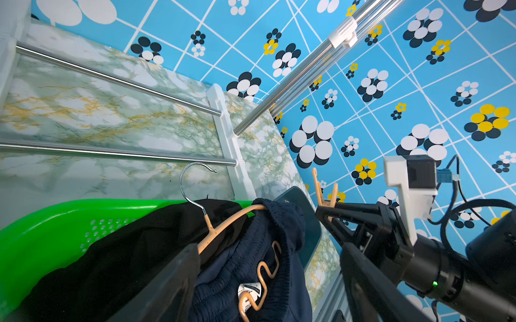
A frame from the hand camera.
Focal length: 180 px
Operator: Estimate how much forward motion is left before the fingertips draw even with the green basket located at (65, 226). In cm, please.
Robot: 6.6 centimetres.
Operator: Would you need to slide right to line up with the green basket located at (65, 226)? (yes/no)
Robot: No.
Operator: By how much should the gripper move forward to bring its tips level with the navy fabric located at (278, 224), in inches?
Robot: 5.8 inches.
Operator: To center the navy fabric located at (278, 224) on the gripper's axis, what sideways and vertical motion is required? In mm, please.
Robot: Right by 20 millimetres / down by 141 millimetres.
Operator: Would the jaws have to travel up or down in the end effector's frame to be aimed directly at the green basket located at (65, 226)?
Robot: Down.
